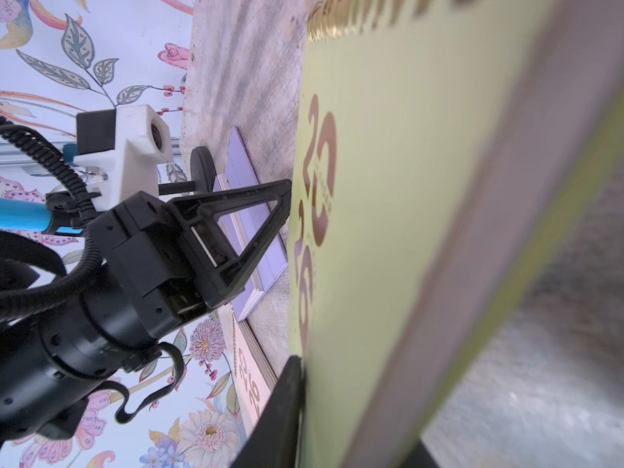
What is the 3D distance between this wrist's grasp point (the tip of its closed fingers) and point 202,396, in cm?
67.6

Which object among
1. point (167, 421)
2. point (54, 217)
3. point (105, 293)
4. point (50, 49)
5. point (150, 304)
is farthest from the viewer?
point (167, 421)

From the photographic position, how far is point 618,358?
69 millimetres

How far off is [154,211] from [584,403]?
182 millimetres

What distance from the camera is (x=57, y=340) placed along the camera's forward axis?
144 millimetres

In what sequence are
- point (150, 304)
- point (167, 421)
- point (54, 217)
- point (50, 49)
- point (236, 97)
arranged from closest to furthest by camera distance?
point (150, 304), point (236, 97), point (54, 217), point (50, 49), point (167, 421)

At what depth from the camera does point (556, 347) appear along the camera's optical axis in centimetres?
8.0

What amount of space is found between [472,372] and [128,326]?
169 millimetres

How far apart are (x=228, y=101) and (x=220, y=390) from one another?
62.5 centimetres

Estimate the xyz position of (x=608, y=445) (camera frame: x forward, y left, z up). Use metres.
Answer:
(0.075, -0.088, -0.058)

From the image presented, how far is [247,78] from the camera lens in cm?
23.8

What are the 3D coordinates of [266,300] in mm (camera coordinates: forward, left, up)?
(313, 53, -72)

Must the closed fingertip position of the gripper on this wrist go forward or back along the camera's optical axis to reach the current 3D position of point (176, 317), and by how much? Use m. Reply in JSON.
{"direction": "forward", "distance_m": 0.030}

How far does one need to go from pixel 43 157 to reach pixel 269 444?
20.5 cm

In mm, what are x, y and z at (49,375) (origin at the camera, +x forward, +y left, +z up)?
(142, 132, -66)

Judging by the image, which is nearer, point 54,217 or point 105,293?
point 105,293

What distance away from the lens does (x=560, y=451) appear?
0.282 ft

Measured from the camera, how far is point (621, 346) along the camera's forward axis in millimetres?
68

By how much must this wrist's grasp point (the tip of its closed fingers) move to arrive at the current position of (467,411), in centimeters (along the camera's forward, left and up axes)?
(1.6, -6.2, -2.5)

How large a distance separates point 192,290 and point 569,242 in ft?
0.528

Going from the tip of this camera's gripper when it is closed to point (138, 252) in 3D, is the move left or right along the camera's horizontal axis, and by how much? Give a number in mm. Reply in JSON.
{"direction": "left", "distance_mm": 86}

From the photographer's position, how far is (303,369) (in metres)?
0.089

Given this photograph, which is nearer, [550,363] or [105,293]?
[550,363]

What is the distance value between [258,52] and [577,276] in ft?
0.773

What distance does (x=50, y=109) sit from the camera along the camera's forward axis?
1.607ft

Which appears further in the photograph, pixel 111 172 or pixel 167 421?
pixel 167 421

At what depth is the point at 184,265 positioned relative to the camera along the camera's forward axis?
0.145m
